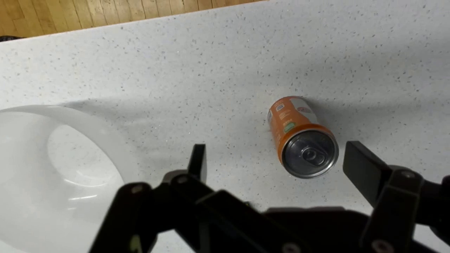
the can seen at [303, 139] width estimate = 48 mm
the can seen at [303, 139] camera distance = 237 mm
